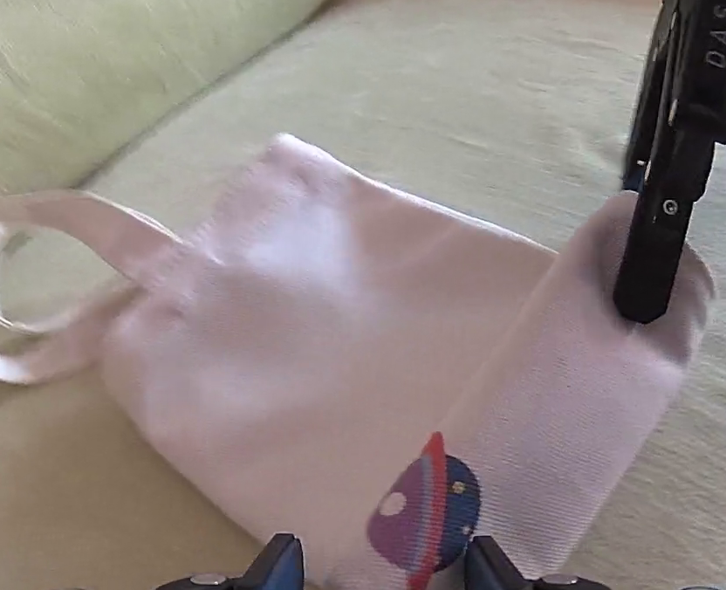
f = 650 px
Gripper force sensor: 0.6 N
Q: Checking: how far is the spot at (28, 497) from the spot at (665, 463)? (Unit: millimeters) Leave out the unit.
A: 284
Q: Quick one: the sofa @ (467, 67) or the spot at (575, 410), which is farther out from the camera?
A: sofa @ (467, 67)
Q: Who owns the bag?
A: Can't tell from the photo.
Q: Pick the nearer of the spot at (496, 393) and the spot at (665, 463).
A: spot at (496, 393)
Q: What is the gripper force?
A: 0.6 N
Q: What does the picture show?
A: A black gripper holds one corner of a pale pink fabric bag with a planet design, lying on a light green, sofa-like surface.
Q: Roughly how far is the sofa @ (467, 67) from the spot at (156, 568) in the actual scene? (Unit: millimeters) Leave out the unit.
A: 378
